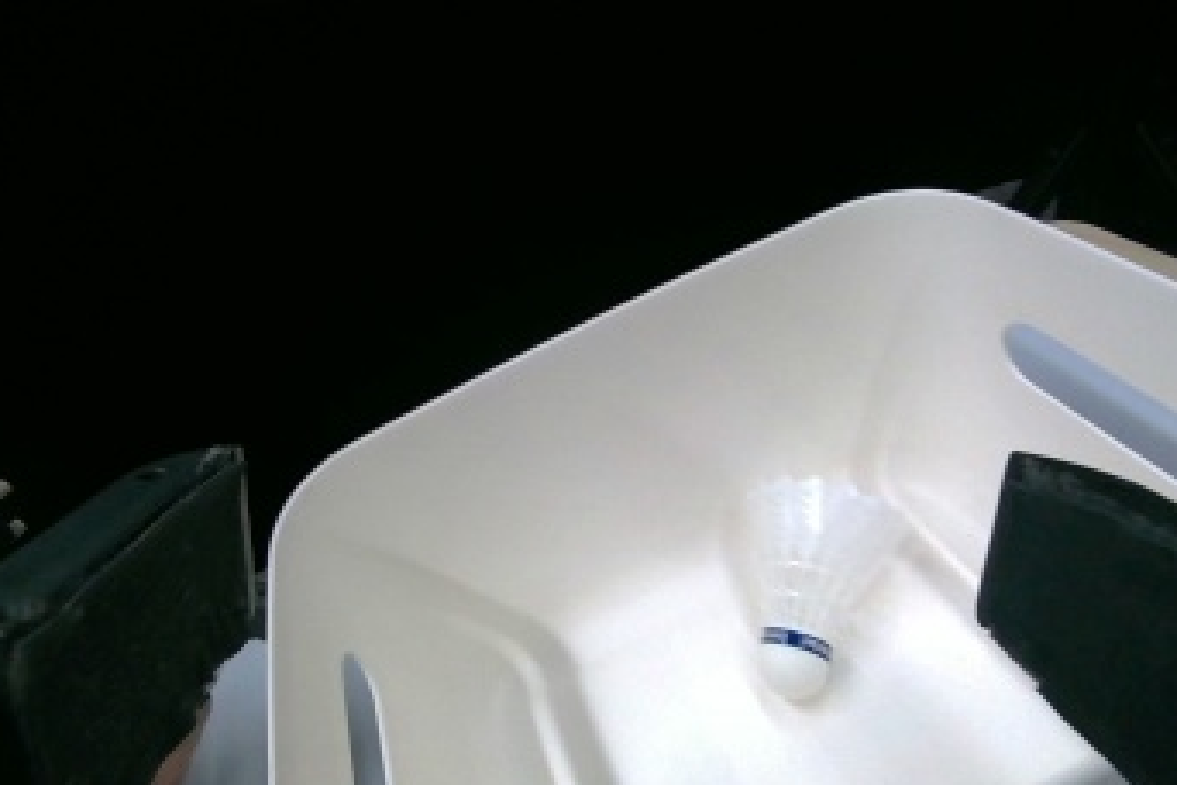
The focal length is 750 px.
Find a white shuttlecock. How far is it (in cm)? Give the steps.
Pixel: (807, 576)
Opposite edges: (761, 641), (844, 482)
Apparent size = √((844 - 761)² + (641 - 482)²) = 179 px
True size ≈ 8.3 cm
Distance from the camera = focal length · true size / apparent size = 750 · 8.3 / 179 = 34.8 cm
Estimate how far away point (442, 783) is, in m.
0.262
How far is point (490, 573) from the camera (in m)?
0.316
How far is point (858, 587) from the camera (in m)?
0.321
